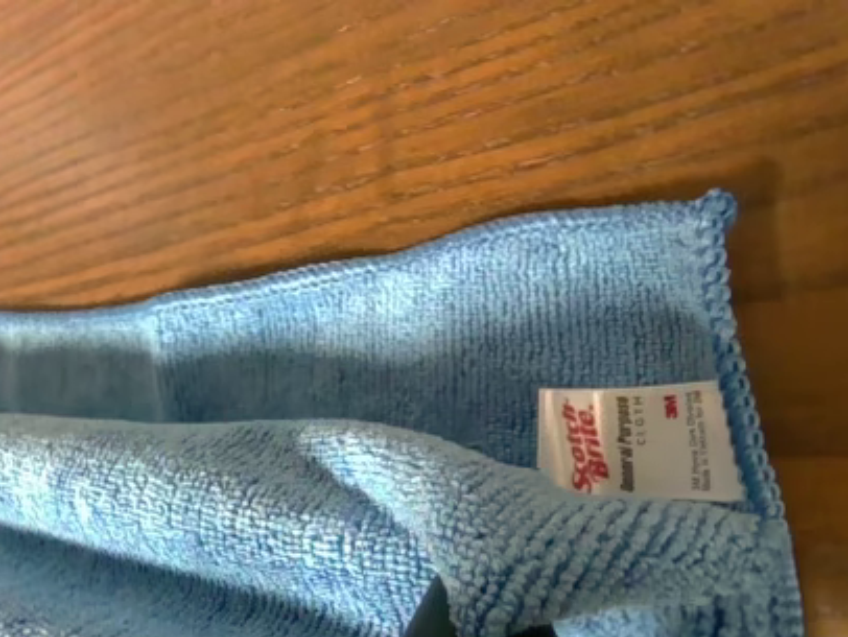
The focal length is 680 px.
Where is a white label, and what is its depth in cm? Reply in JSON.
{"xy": [638, 441], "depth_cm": 11.9}
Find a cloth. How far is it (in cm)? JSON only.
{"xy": [297, 460], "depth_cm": 13.3}
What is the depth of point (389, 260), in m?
0.149
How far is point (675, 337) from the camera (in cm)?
11.9
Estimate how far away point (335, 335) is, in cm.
15.2
